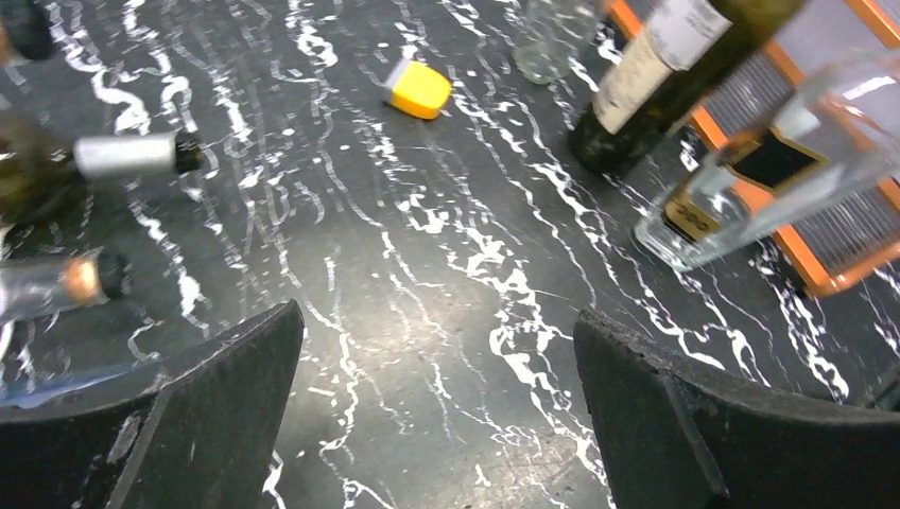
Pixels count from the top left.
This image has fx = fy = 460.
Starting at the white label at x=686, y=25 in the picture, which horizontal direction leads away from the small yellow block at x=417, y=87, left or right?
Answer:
right
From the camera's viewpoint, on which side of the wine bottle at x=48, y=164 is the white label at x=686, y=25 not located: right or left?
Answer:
left
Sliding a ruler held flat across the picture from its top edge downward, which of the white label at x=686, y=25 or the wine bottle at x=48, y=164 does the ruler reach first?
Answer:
the white label
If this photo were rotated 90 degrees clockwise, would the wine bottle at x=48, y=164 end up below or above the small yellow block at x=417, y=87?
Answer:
above
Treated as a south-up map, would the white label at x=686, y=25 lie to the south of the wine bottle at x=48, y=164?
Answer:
yes
